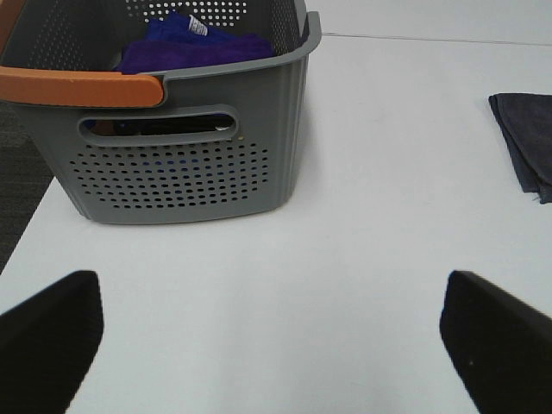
distance camera to the spot at (188, 96) ... 30.6 cm.
more distant: the spot at (272, 397) or the spot at (426, 266) ... The spot at (426, 266).
more remote of the spot at (354, 317) and the purple-blue cloth near (194, 44) ... The purple-blue cloth near (194, 44).
point-to-point distance the purple-blue cloth near (194, 44)–the spot at (349, 203) ... 27.6 cm.
